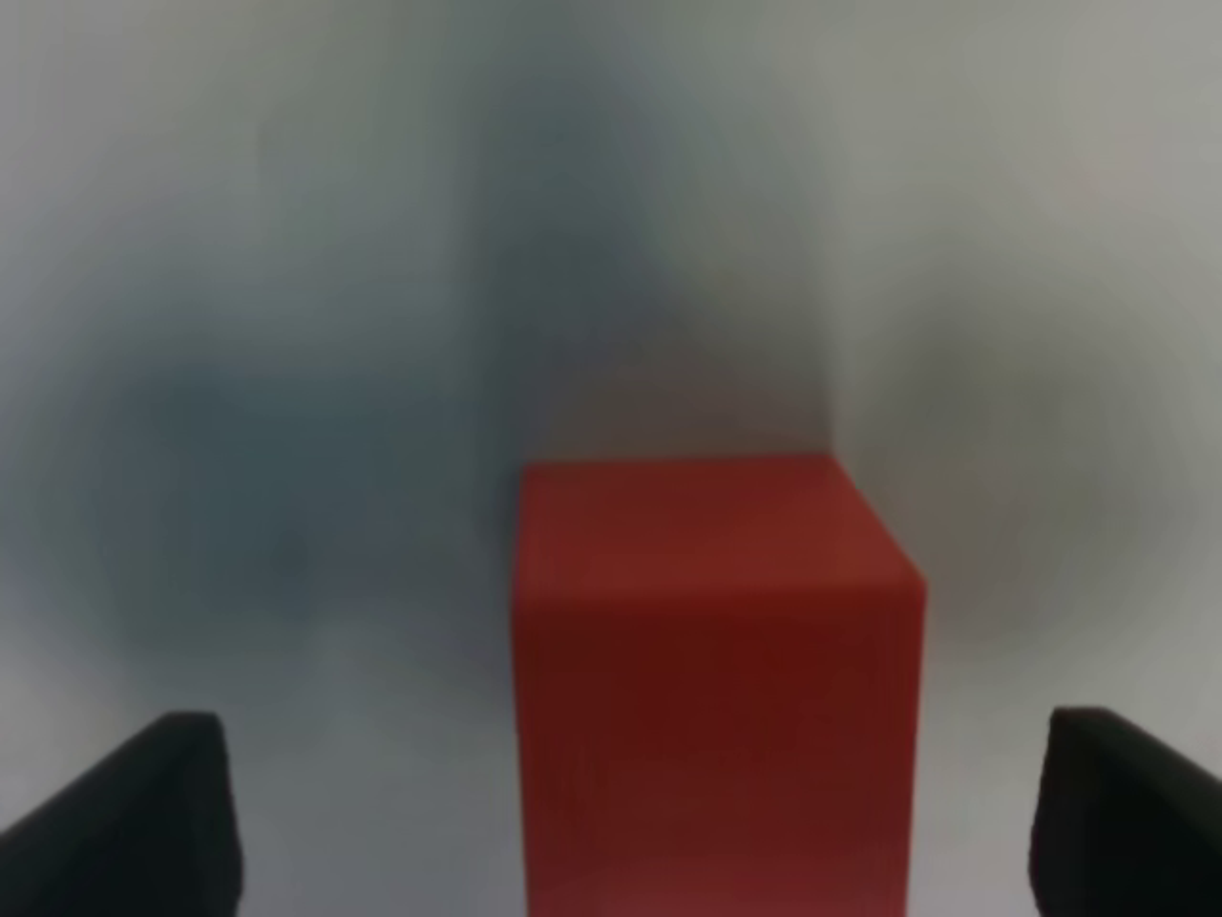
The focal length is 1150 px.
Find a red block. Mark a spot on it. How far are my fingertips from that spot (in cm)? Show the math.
Where the fingertips would meet: pixel (653, 748), depth ≈ 12.4 cm
Red block: pixel (718, 671), depth ≈ 11.8 cm
Ahead = object depth - fingertip depth = 11.8 - 12.4 = -0.6 cm
Right of the fingertips ≈ 0.7 cm
Down from the fingertips ≈ -0.9 cm
Distance = √(ahead² + right² + down²) = √((-0.6)² + 0.7² + (-0.9)²) = 1.3 cm
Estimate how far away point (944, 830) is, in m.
0.175
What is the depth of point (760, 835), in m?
0.123
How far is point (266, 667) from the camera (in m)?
0.164
